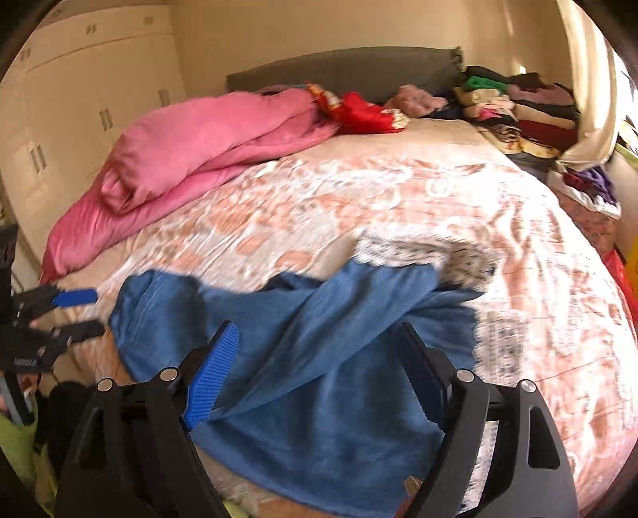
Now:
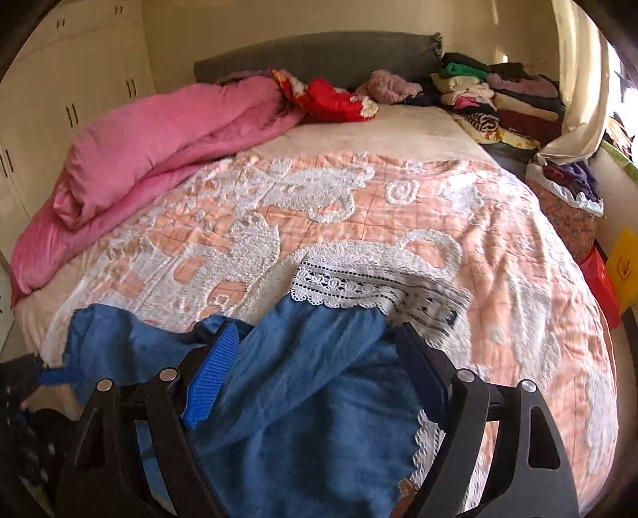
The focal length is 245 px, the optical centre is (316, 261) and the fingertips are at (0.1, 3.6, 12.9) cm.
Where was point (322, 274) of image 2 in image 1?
[380, 243]
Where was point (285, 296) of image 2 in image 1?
[349, 260]
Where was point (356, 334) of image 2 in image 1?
[416, 283]
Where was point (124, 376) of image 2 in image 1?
[185, 332]
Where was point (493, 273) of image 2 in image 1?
[520, 247]
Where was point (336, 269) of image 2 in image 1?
[392, 239]
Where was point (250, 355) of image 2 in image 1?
[325, 301]
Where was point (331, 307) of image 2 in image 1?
[390, 267]
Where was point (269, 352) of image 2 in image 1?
[343, 298]
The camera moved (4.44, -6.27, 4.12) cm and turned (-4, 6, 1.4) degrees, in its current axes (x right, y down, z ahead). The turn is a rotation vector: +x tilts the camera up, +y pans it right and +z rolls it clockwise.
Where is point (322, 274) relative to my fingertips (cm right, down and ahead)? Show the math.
Same point in image 1: (380, 243)
Lens distortion: small
With the camera's turn undone = (380, 243) rotated by (4, -6, -1.4) degrees = (353, 225)
Parallax in y = 225 − 274 = -49 px
Pixels from centre = 225 − 261 = -36 px
Depth = (focal length × move down − pixels from centre × move ahead) / parallax = (245 × (-6.27) − (-36) × 4.12) / (-49) = (-1536.15 − (-148.32)) / (-49) = -1387.83 / (-49) = 28.3 cm
Right of the camera = (x − centre x) × depth / focal length = (322 − 316) × 28.3 / 245 = 0.7 cm
Down from the camera = (y − centre y) × depth / focal length = (274 − 261) × 28.3 / 245 = 1.5 cm
From the fingertips = (right, down, depth) − fingertips = (0.7, 1.5, 28.3) − (0.1, 3.6, 12.9) = (0.6, -2.1, 15.4) cm
Would closing now pinch that exact spot? no
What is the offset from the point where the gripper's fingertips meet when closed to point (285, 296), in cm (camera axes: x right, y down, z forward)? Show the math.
Same point in image 1: (349, 260)
Lens distortion: small
With the camera's turn undone = (349, 260) rotated by (4, -6, -1.4) degrees = (323, 242)
Parallax in y = 242 − 296 = -54 px
Pixels from centre = 242 − 261 = -19 px
Depth = (focal length × move down − pixels from centre × move ahead) / parallax = (245 × (-6.27) − (-19) × 4.12) / (-54) = (-1536.15 − (-78.28)) / (-54) = -1457.87 / (-54) = 27.0 cm
Right of the camera = (x − centre x) × depth / focal length = (285 − 316) × 27.0 / 245 = -3.4 cm
Down from the camera = (y − centre y) × depth / focal length = (296 − 261) × 27.0 / 245 = 3.9 cm
From the fingertips = (right, down, depth) − fingertips = (-3.4, 3.9, 27.0) − (0.1, 3.6, 12.9) = (-3.5, 0.3, 14.1) cm
Would closing now pinch that exact spot? no
